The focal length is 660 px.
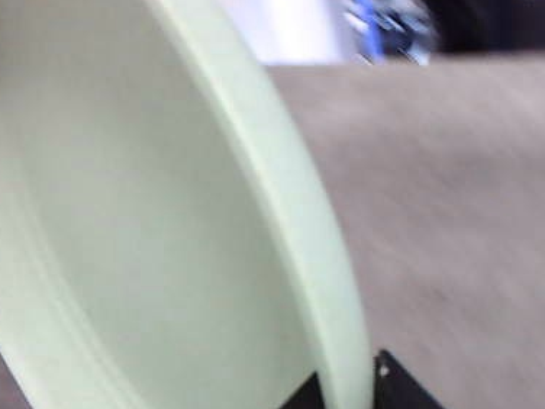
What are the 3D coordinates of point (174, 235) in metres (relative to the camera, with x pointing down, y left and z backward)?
(0.008, 0.024, -0.165)

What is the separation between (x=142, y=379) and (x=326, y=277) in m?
0.13

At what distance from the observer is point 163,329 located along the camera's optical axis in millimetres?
188

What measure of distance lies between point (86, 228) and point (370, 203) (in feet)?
1.44

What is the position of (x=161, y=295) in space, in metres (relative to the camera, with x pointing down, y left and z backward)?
(0.025, 0.030, -0.182)

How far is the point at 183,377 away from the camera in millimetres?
189

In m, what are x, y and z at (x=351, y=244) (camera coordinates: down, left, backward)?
(0.035, -0.069, -0.573)

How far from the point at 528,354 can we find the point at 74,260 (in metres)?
0.33

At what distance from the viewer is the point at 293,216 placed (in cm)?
8.9

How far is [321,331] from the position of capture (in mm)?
91

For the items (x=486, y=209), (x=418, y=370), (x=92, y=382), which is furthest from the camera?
(x=486, y=209)

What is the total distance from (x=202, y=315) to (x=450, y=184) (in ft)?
1.53

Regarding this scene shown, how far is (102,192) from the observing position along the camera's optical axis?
0.18 meters

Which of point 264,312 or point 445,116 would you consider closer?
point 264,312

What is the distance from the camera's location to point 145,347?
198 millimetres

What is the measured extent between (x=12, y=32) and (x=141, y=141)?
48mm

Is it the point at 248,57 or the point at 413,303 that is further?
the point at 413,303

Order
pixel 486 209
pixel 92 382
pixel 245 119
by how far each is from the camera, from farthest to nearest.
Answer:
pixel 486 209 > pixel 92 382 > pixel 245 119

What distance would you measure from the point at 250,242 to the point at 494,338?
1.158ft

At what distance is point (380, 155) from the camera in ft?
2.20

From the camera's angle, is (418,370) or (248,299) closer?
(248,299)

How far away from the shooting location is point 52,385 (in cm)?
21.5

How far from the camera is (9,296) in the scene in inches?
8.58
